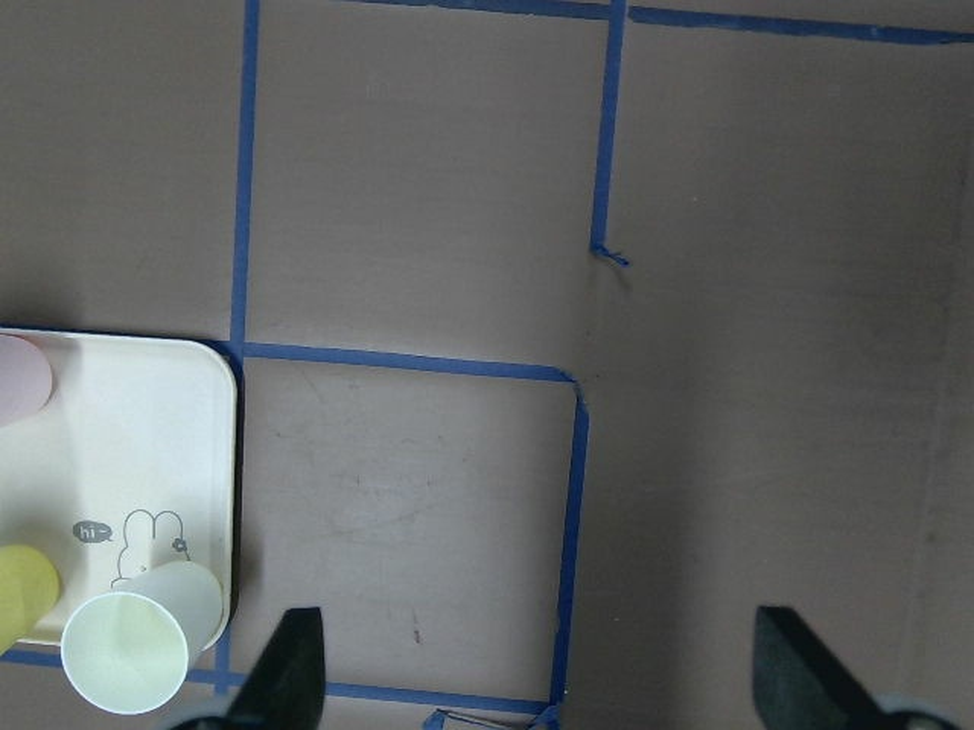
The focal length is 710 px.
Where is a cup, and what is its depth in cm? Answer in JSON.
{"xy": [133, 639], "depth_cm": 48.0}
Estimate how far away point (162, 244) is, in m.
0.48
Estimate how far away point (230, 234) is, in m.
0.48
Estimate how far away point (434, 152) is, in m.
0.47
